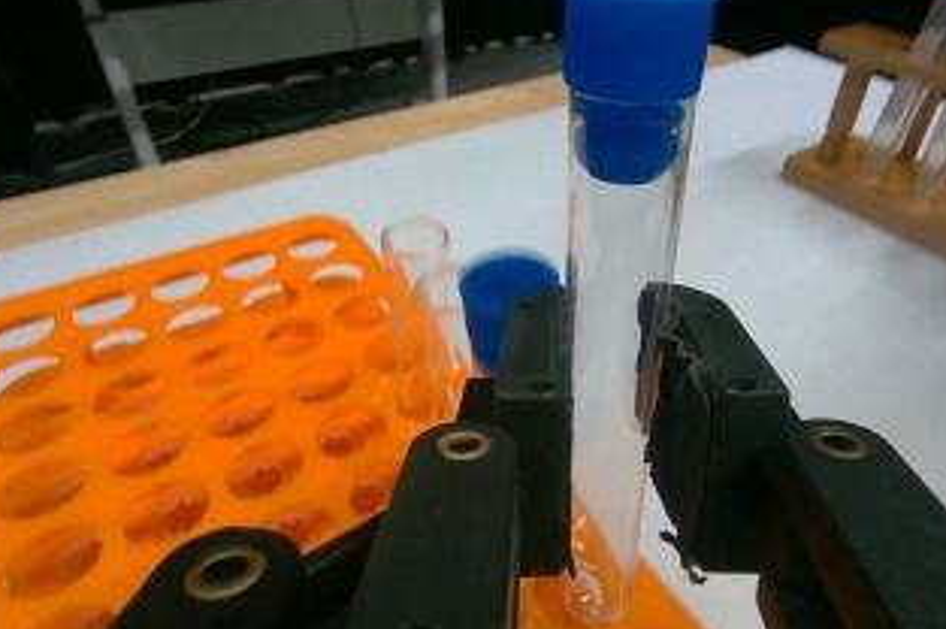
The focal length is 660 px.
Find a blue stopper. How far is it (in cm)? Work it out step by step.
Location: (503, 276)
Edge pixels: (469, 336), (527, 254)
Apparent span = sqrt((527 - 469)^2 + (336 - 254)^2) = 100 px
Real span: about 1.4 cm
Distance from the camera = focal length * real span / apparent span = 660 * 1.4 / 100 = 9.2 cm
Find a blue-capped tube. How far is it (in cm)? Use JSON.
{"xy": [642, 13], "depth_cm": 5.7}
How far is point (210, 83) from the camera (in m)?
1.893
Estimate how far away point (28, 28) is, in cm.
154.8
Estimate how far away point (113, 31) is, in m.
1.367
